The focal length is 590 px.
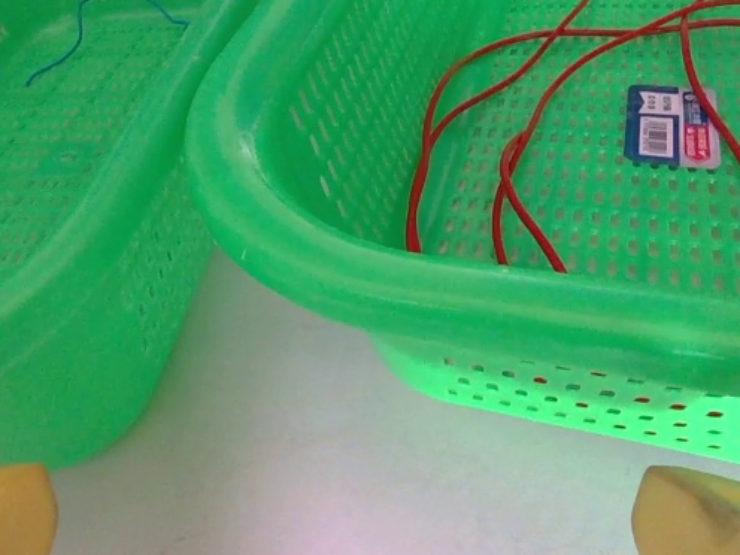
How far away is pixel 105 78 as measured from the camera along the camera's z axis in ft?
1.108

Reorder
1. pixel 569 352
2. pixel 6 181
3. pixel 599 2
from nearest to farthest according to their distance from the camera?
pixel 569 352 < pixel 6 181 < pixel 599 2

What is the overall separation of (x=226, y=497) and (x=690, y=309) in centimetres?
13.7

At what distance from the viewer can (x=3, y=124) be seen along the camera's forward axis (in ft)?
1.046

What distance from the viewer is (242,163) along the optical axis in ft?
0.384

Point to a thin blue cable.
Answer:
(81,24)

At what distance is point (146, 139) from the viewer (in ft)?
0.405

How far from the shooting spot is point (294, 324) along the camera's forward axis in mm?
210

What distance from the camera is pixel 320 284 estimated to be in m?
0.097

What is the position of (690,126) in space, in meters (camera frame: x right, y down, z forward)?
(0.132, -0.063, 0.250)

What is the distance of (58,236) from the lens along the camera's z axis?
10.8 centimetres

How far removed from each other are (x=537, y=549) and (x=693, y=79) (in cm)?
21.8

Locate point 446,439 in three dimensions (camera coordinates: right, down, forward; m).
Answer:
(0.023, 0.049, 0.177)

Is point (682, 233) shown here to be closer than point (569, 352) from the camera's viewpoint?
No

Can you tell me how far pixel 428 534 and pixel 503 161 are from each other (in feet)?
0.488

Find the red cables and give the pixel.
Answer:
(415, 191)

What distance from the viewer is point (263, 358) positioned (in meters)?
0.202

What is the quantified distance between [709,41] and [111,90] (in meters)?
0.313

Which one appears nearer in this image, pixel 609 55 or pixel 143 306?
pixel 143 306
